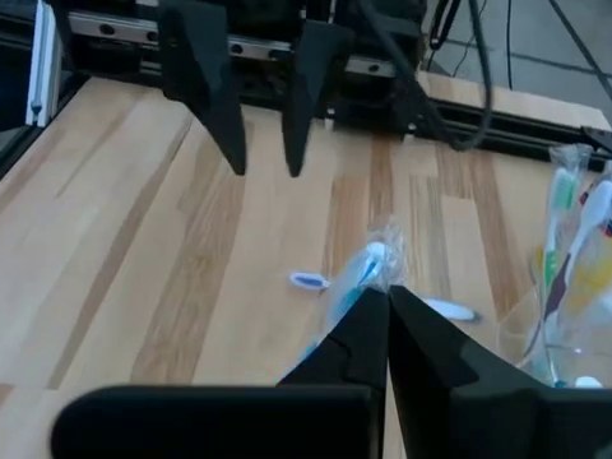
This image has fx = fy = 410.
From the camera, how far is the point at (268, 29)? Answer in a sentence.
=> In this image, the depth of the point at (268, 29) is roughly 0.218 meters.
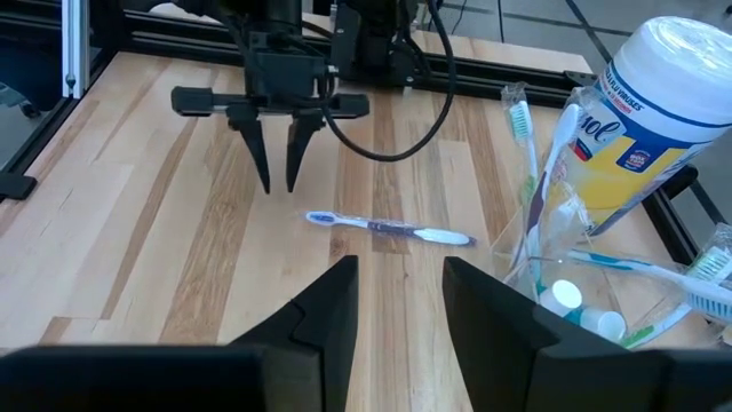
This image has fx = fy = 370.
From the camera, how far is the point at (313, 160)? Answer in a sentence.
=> In this image, the depth of the point at (313, 160) is roughly 0.449 meters.
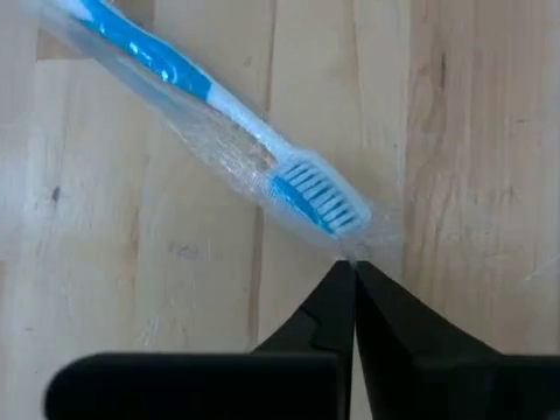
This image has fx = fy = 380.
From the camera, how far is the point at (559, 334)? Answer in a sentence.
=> In this image, the depth of the point at (559, 334) is roughly 0.099 meters.
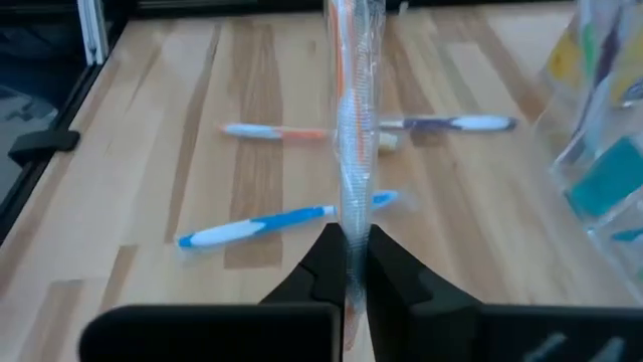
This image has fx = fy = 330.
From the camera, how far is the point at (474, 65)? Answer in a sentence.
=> In this image, the depth of the point at (474, 65) is roughly 0.411 meters.
